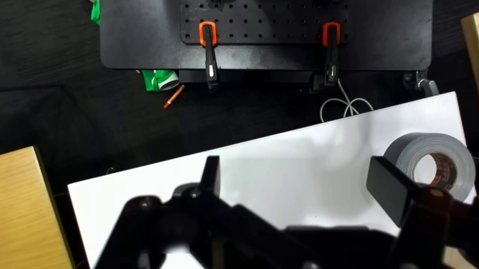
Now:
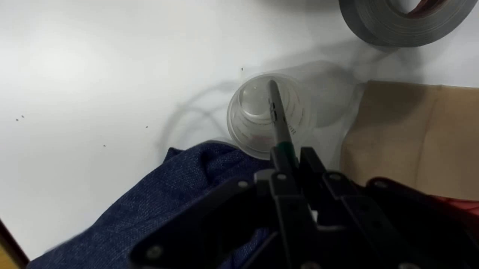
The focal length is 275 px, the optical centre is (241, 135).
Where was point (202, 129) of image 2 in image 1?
hidden
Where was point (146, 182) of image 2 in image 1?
out of view
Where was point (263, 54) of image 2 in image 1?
[327, 207]
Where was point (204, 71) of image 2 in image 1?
[286, 217]
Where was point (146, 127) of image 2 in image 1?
hidden
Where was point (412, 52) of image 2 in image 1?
hidden
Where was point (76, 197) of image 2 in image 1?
out of view
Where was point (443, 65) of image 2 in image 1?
hidden
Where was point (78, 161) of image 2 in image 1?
out of view
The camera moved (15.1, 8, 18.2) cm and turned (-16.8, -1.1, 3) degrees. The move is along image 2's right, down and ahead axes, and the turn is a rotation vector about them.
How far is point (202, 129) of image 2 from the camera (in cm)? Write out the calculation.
In image 1: hidden, so can't triangulate
Depth by eye: about 39.4 cm
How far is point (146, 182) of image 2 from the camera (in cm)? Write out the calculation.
In image 1: out of view, so can't triangulate
Depth by eye: about 38.4 cm
